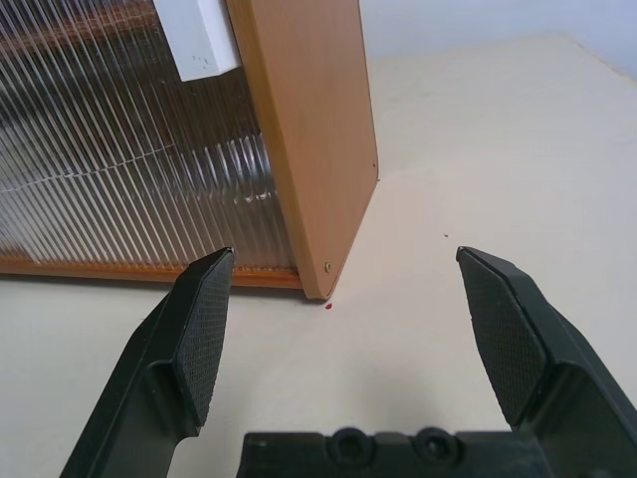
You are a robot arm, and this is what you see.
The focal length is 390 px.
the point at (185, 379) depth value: 7.0 cm
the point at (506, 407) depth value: 8.0 cm
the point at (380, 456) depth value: 6.0 cm
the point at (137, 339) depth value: 7.1 cm
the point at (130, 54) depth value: 16.3 cm
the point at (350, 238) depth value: 24.1 cm
